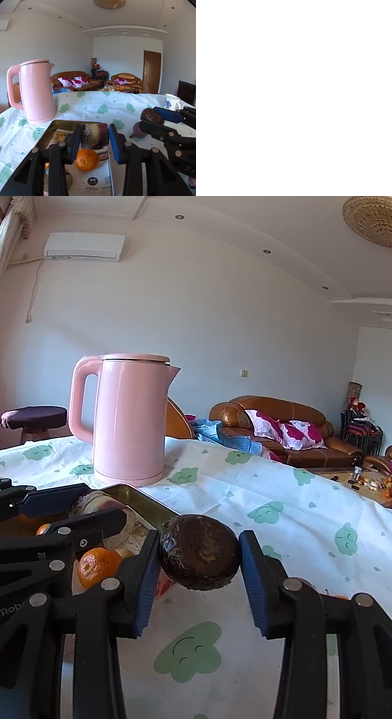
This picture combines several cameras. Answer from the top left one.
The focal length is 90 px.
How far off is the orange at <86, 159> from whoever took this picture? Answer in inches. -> approx. 5.2 in
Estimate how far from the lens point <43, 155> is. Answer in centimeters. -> approx. 5.9 cm
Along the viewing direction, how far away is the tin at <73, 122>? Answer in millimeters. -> approx. 243 mm
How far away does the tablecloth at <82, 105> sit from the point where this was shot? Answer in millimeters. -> approx. 421 mm
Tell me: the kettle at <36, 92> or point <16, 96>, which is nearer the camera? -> the kettle at <36, 92>
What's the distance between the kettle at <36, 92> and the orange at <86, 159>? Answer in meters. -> approx. 0.267 m
